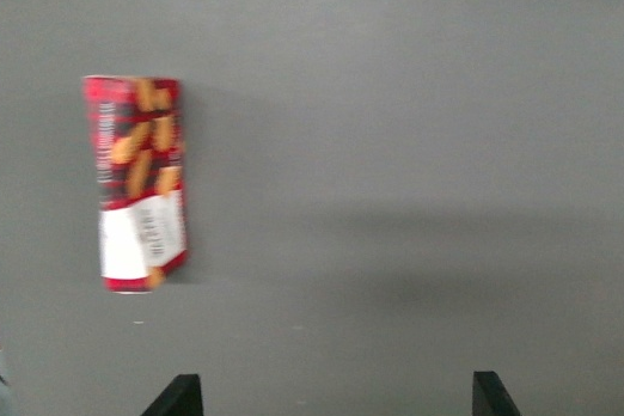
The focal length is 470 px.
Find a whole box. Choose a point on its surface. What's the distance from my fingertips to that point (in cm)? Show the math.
Where the fingertips would meet: at (333, 377), depth ≈ 16.3 cm
Whole box: at (139, 184), depth ≈ 46.5 cm
Ahead = object depth - fingertip depth = 46.5 - 16.3 = 30.2 cm
Right of the fingertips ≈ -21.8 cm
Down from the fingertips ≈ -9.7 cm
Distance = √(ahead² + right² + down²) = √(30.2² + (-21.8)² + (-9.7)²) = 38.5 cm
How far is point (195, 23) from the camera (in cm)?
48.8
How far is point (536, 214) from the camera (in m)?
0.549
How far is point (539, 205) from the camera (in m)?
0.546
